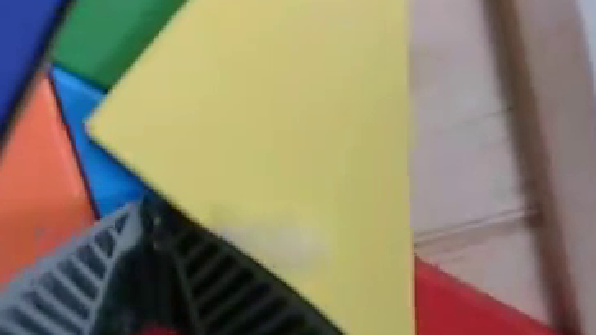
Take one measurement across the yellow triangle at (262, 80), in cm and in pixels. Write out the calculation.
Physical size: about 4.8 cm
Opposite edges: (118, 83), (408, 77)
Size in pixels = sqrt((408 - 118)^2 + (83 - 77)^2) = 290 px
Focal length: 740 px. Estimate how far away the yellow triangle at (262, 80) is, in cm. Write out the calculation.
Distance = focal length * physical size / size in pixels = 740 * 4.8 / 290 = 12.2 cm
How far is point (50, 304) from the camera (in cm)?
9.9
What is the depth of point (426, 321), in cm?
13.4
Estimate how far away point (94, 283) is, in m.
0.105
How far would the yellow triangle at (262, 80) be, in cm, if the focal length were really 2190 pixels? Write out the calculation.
Distance = focal length * physical size / size in pixels = 2190 * 4.8 / 290 = 36.2 cm
